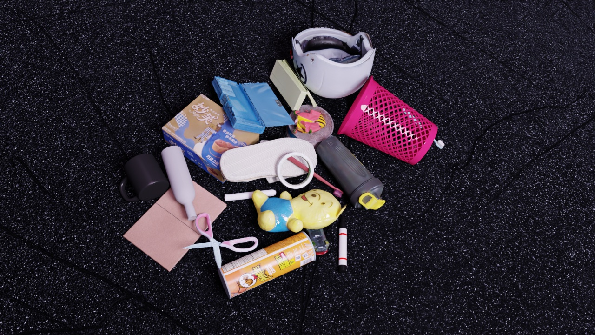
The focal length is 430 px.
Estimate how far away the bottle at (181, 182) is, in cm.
105.1
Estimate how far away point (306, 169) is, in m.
1.106
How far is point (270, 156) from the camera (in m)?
1.076
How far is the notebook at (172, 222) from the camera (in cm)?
103.8
